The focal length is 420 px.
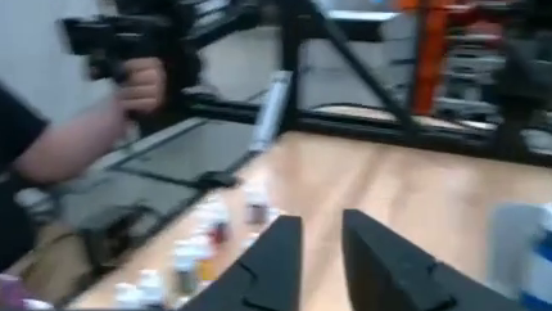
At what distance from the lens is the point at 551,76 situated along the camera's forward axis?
0.418 m

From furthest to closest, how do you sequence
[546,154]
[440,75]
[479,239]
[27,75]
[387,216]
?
[440,75], [27,75], [546,154], [387,216], [479,239]

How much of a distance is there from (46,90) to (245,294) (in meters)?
2.346

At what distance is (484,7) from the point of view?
195.8cm

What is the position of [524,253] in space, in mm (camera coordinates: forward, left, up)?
(347, -210, -83)

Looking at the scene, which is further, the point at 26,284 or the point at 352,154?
the point at 26,284

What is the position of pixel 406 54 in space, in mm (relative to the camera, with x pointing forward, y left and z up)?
(2487, -783, 604)

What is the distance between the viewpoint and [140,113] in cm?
76.4

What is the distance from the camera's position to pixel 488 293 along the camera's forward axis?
0.062 m

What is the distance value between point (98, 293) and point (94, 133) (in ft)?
1.719

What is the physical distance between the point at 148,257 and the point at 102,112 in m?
0.481

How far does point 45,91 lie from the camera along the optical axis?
207.9 centimetres

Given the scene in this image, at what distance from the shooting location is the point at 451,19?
214.9cm

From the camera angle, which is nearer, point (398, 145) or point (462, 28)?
point (398, 145)

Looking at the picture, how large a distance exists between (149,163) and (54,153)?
179.7 centimetres

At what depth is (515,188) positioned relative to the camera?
21.32 inches

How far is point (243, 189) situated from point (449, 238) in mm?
256

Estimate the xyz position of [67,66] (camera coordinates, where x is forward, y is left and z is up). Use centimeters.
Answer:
(217.1, 108.2, 46.3)

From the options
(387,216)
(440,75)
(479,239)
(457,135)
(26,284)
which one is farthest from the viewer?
(440,75)

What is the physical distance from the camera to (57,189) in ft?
3.026

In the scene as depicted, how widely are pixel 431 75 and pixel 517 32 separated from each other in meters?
2.002

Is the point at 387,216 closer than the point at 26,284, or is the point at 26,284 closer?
the point at 387,216

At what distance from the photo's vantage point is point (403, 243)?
0.082 metres
